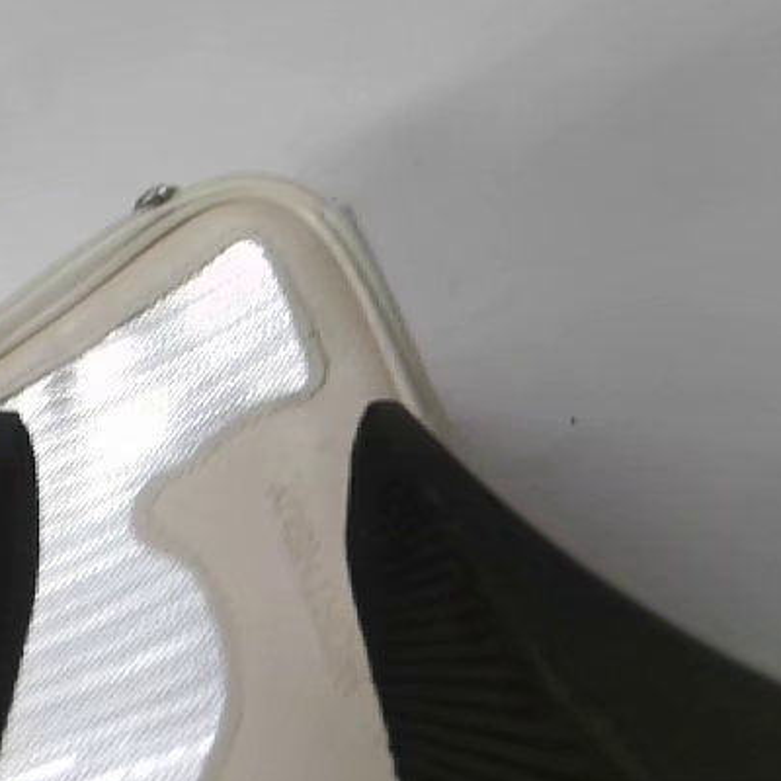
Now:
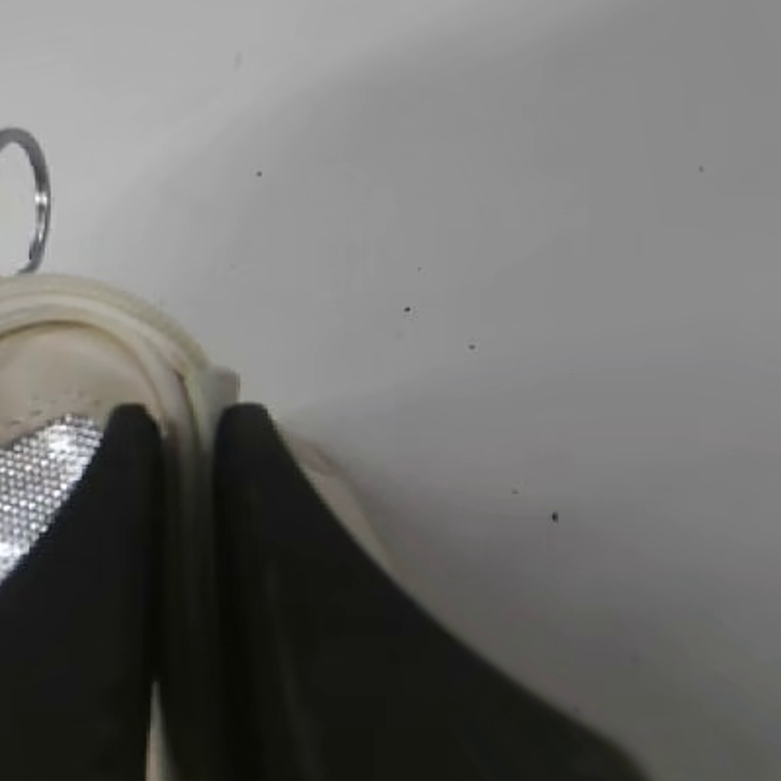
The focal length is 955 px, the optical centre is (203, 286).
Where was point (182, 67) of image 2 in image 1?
[292, 140]
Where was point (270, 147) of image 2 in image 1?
[360, 191]
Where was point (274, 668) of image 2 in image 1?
on the gripper
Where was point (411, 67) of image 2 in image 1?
[461, 133]
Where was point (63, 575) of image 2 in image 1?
on the gripper
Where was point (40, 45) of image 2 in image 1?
[183, 130]
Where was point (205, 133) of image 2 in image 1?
[311, 184]
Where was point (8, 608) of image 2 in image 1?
on the gripper
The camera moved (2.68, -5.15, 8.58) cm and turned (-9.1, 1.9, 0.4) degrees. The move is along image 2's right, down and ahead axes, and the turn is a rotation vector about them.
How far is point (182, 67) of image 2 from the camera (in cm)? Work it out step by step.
Same point in image 1: (292, 140)
Lens distortion: small
Without the rotation = (292, 140) rotated by (9.1, -1.9, -0.4) degrees = (261, -20)
Shift in y = -20 − 67 = -87 px
Pixels from centre = -20 − 286 = -306 px
Depth = (focal length × move down − pixels from centre × move ahead) / shift = (955 × (-5.15) − (-306) × 8.58) / (-87) = (-4918.25 − (-2625.48)) / (-87) = -2292.77 / (-87) = 26.4 cm
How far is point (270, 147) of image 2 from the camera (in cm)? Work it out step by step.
Same point in image 1: (360, 191)
Lens distortion: small
Without the rotation = (360, 191) rotated by (9.1, -1.9, -0.4) degrees = (330, 34)
Shift in y = 34 − 147 = -113 px
Pixels from centre = 34 − 286 = -252 px
Depth = (focal length × move down − pixels from centre × move ahead) / shift = (955 × (-5.15) − (-252) × 8.58) / (-113) = (-4918.25 − (-2162.16)) / (-113) = -2756.09 / (-113) = 24.4 cm
